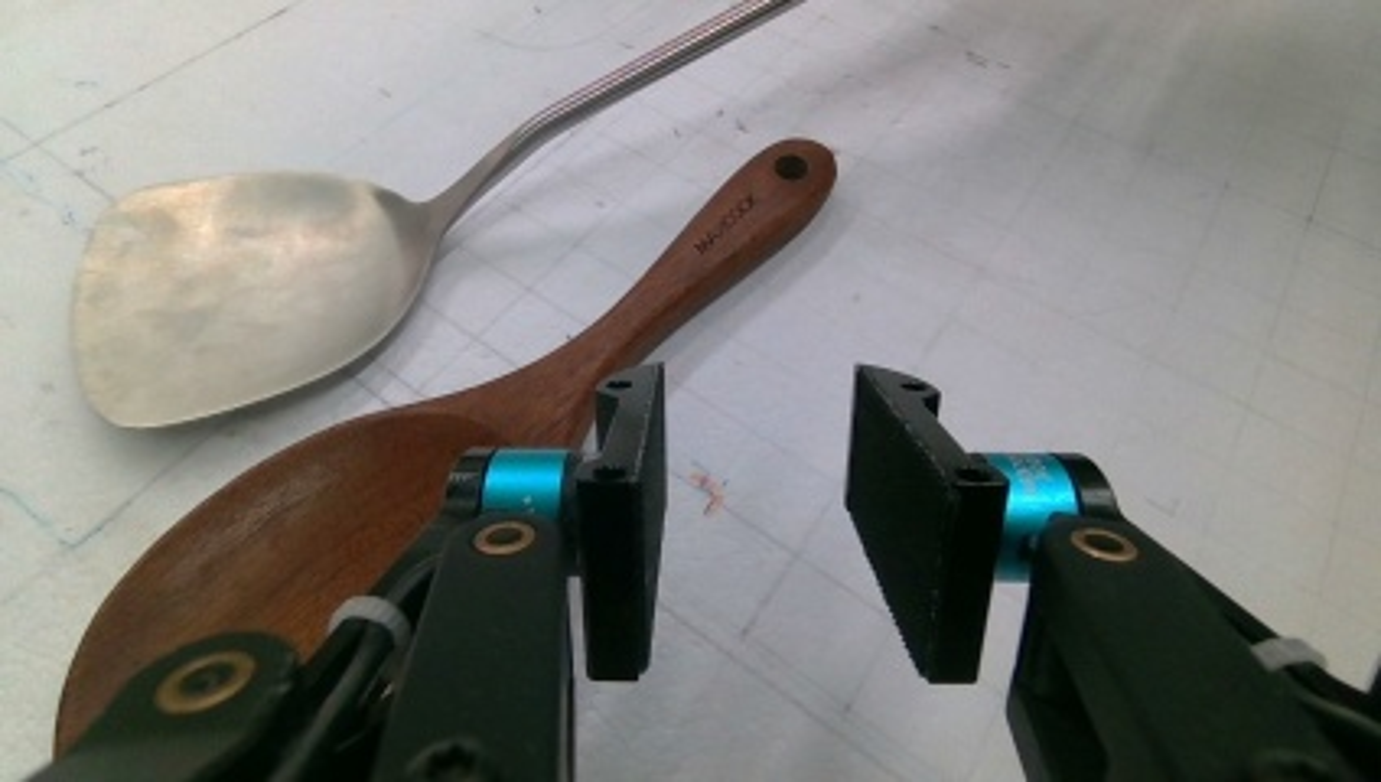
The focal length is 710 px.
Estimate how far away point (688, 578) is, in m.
0.15
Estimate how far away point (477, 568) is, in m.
0.07
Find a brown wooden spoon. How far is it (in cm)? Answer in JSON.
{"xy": [294, 535], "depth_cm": 14.3}
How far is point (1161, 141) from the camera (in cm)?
22.6
